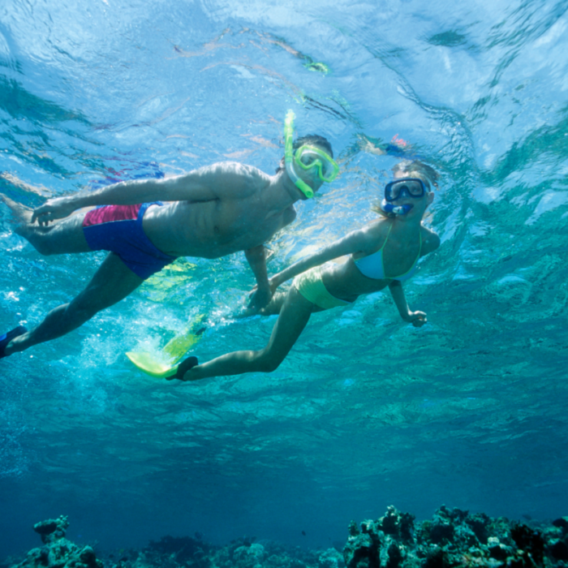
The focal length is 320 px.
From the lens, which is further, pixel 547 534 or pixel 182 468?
pixel 182 468

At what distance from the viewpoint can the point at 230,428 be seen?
2516 centimetres

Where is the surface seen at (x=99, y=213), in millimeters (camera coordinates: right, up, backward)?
(-2663, 1024, -4613)

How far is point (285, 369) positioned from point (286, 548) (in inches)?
895

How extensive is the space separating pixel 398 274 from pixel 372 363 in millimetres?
12687

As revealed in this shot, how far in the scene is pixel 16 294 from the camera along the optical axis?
12.5 m

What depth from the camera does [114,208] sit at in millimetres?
4613

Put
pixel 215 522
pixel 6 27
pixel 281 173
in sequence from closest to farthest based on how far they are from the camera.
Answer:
pixel 281 173, pixel 6 27, pixel 215 522

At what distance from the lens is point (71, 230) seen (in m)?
4.63

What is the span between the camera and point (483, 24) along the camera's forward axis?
4.95 m

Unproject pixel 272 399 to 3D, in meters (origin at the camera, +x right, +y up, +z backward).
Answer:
(-0.76, -7.45, -20.61)

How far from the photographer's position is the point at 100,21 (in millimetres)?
4938

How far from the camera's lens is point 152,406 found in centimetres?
2186

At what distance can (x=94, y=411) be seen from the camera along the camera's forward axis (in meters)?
23.8

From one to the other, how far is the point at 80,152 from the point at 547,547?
11176mm

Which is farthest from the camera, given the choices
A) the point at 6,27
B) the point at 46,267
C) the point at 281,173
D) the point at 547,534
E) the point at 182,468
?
the point at 182,468

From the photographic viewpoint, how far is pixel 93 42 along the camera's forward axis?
5.19 metres

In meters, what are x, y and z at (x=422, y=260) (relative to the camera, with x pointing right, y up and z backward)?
(4.29, 0.74, -9.91)

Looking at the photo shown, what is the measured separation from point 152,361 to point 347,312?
8.14 m

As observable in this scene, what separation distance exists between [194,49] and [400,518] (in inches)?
380

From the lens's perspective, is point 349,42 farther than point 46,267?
No

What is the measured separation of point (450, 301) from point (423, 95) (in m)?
8.44

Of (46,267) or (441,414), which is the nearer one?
(46,267)
